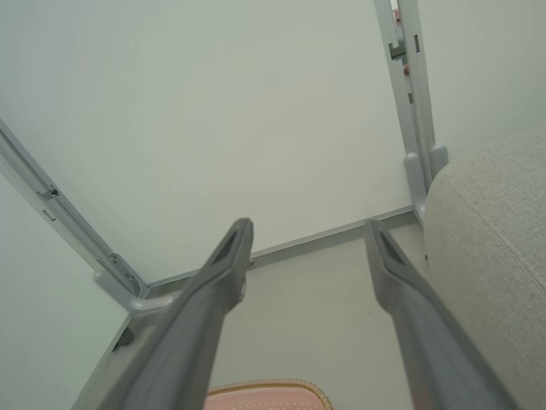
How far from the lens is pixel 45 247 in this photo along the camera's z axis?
702mm

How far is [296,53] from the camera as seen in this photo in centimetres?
58.1

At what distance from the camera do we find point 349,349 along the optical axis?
1.822 ft

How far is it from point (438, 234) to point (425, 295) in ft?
1.212

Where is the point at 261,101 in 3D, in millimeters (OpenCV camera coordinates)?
(-25, -235, 637)

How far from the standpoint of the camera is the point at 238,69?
1.997 feet

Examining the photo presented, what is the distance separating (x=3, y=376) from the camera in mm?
554

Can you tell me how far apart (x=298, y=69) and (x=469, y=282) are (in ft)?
1.682

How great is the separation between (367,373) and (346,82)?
0.591m

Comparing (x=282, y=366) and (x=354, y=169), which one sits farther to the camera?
(x=354, y=169)

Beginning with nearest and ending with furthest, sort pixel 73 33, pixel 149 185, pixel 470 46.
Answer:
pixel 470 46 → pixel 73 33 → pixel 149 185

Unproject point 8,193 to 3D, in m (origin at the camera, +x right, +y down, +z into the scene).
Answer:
(-0.598, -0.025, 0.662)

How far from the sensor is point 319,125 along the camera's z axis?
64.8 cm

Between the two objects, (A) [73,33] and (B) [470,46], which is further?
(A) [73,33]

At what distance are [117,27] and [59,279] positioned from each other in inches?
23.39

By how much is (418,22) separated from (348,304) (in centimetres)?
62.2

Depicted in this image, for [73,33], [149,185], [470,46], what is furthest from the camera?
[149,185]

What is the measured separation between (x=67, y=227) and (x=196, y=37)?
1.968 ft

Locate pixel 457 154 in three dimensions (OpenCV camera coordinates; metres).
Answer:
(0.452, -0.123, 0.639)

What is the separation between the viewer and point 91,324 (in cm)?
74.5

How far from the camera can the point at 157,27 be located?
583 millimetres

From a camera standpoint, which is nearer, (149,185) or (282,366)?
(282,366)

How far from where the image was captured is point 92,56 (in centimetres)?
62.4
